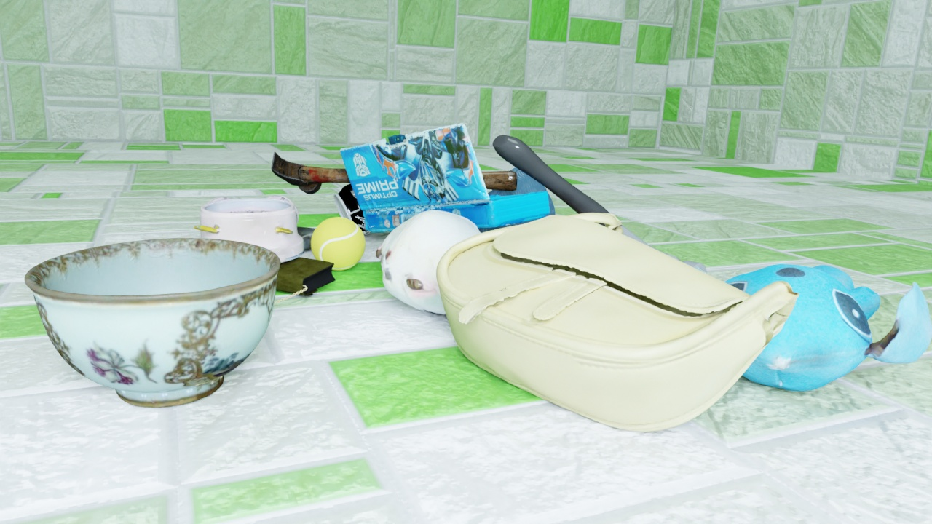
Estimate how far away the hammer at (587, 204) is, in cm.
77.7
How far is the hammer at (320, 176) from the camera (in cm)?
90.4
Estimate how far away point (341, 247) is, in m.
0.780
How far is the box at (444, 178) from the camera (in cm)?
78.1
